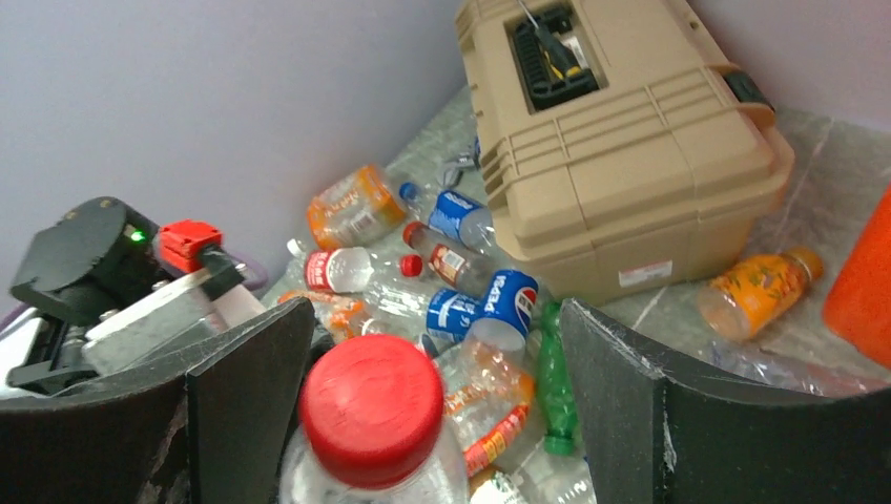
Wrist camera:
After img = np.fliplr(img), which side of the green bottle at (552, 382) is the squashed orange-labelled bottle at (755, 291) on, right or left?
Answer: Left.
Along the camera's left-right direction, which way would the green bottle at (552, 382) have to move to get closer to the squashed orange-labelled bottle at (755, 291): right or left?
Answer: Right.
